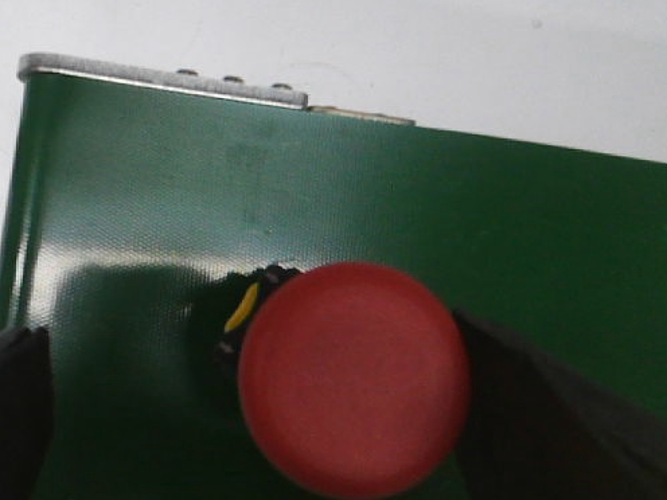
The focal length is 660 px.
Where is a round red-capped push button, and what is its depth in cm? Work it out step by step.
Pixel: (354, 379)
Endpoints: (238, 388), (468, 375)
Size in the image = √((468 - 238)² + (388 - 375)²) = 230 px
True size ≈ 3.8 cm
Distance from the camera = focal length × true size / size in the image = 660 × 3.8 / 230 = 10.9 cm
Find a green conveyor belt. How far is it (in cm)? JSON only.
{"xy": [488, 221], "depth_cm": 19.2}
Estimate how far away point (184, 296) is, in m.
0.179
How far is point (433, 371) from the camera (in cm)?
10.9
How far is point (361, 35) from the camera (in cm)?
26.5
